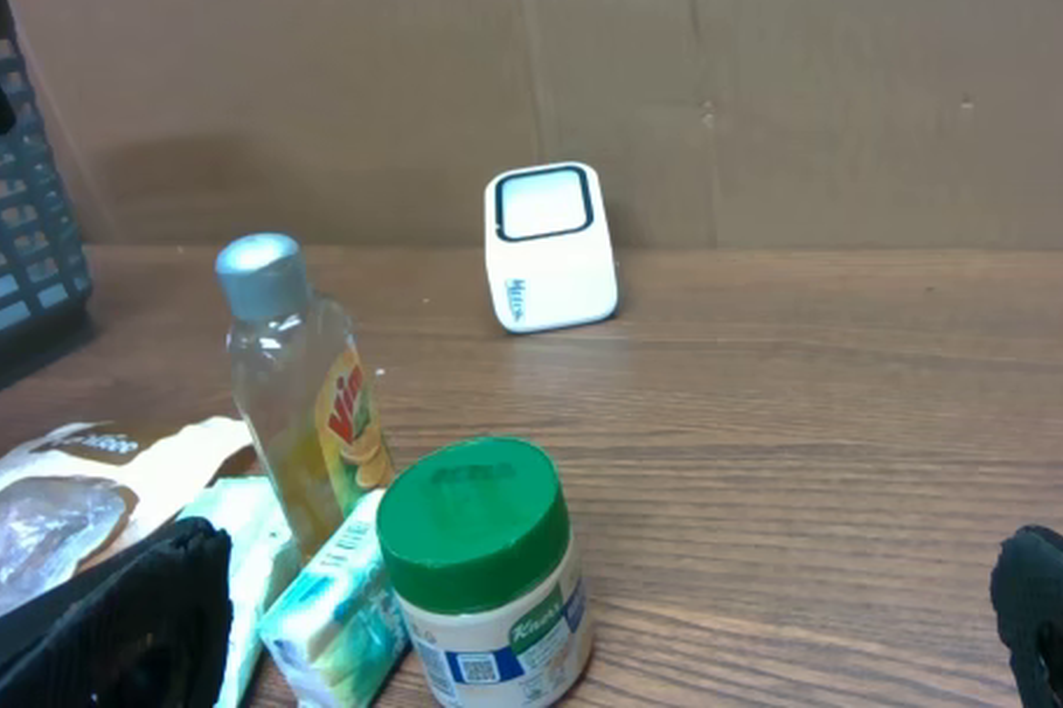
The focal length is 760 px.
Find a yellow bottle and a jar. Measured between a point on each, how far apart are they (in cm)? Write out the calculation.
Yellow bottle: at (302, 384), depth ≈ 30.6 cm
Jar: at (473, 512), depth ≈ 26.4 cm
Difference across the image ≈ 8.8 cm
Depth difference = 30.6 - 26.4 = 4.2 cm
Distance = √(difference across the image² + depth difference²) = √(8.8² + 4.2²) = 9.8 cm
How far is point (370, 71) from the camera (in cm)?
69.2
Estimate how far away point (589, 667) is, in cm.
29.7
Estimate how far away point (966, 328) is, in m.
0.488
